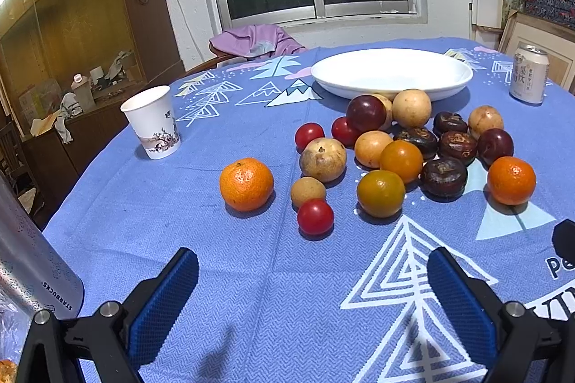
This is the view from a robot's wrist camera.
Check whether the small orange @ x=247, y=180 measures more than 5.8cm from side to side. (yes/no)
no
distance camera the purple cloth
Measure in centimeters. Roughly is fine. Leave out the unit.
109
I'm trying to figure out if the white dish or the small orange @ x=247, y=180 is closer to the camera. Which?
small orange
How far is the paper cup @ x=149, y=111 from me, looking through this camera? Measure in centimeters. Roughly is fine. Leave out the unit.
30
